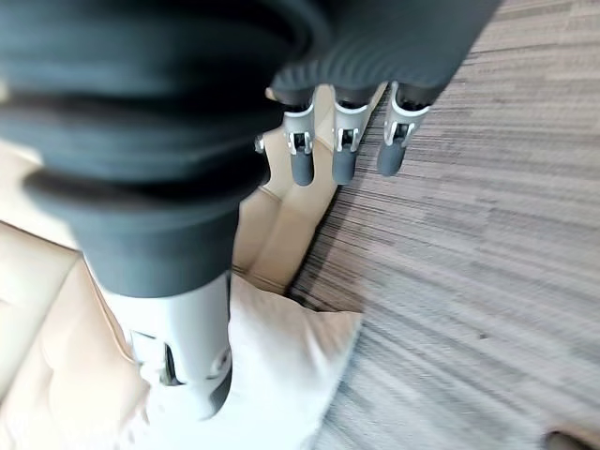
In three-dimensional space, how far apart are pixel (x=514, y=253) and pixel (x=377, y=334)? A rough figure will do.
~32 centimetres
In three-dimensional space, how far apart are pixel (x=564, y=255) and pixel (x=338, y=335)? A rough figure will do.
~44 centimetres
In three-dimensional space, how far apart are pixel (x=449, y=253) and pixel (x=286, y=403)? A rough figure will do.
~46 centimetres
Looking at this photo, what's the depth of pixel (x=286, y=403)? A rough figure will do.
~60 centimetres
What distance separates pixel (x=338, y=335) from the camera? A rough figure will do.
~65 centimetres
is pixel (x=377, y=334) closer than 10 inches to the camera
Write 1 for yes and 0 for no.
0
